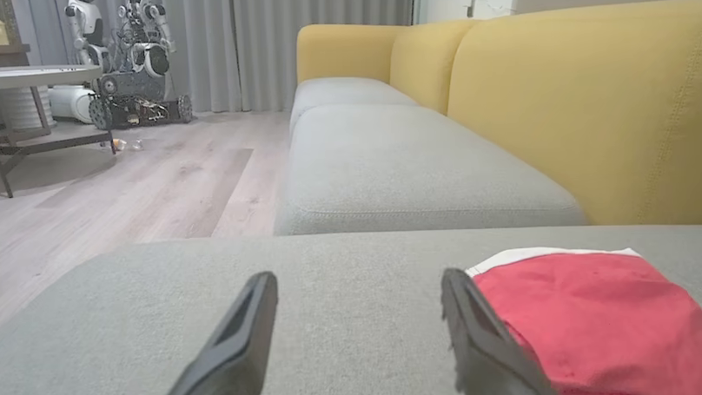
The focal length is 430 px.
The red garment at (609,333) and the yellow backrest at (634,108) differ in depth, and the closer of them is the red garment.
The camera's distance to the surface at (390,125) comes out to 124.0 centimeters.
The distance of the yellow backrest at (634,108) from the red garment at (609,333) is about 58.9 centimeters.
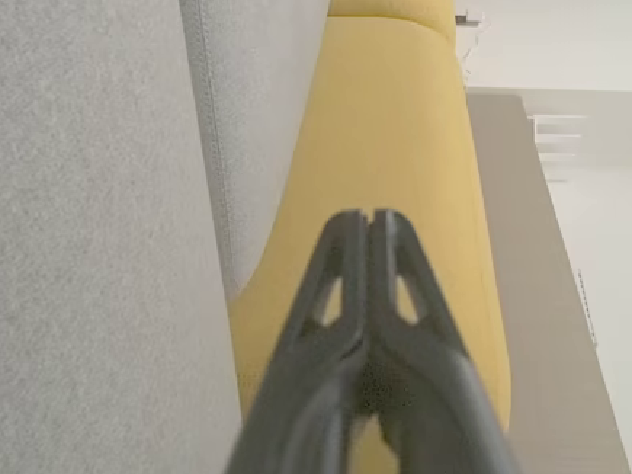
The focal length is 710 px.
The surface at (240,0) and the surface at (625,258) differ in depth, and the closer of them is the surface at (240,0).
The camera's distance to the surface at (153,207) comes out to 36.8 centimeters.
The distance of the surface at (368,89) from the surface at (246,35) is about 71.9 centimeters.
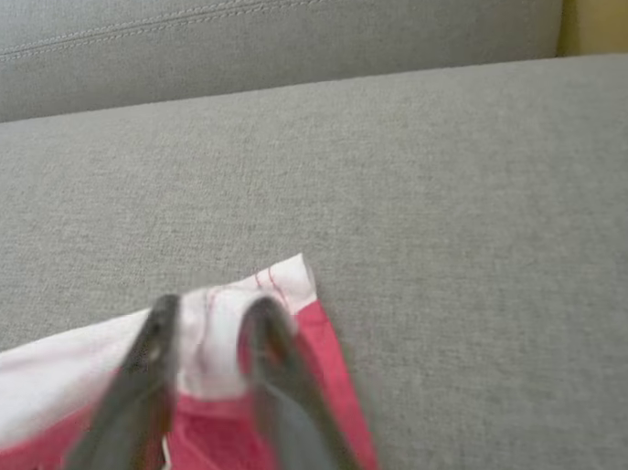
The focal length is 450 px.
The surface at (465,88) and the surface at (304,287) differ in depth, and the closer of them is the surface at (304,287).
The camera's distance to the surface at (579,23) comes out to 37.4 centimeters.
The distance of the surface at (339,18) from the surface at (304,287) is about 26.2 centimeters.
